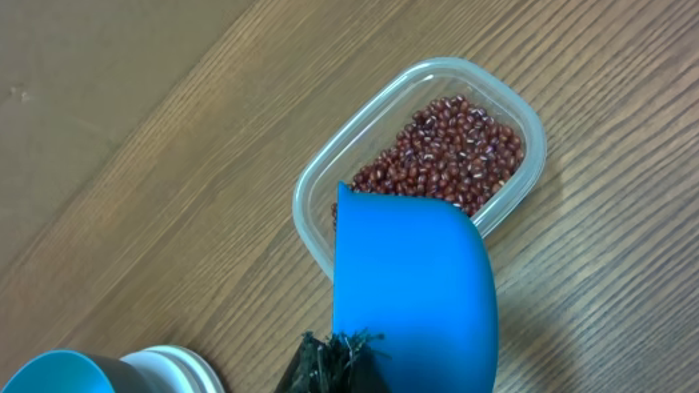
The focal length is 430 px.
distance from camera to point 580,215? Answer: Roughly 28.6 centimetres from the viewpoint.
distance from camera to point 90,164? Answer: Roughly 52.8 centimetres from the viewpoint.
distance from camera to point 170,9? Answer: Roughly 45.9 centimetres from the viewpoint.
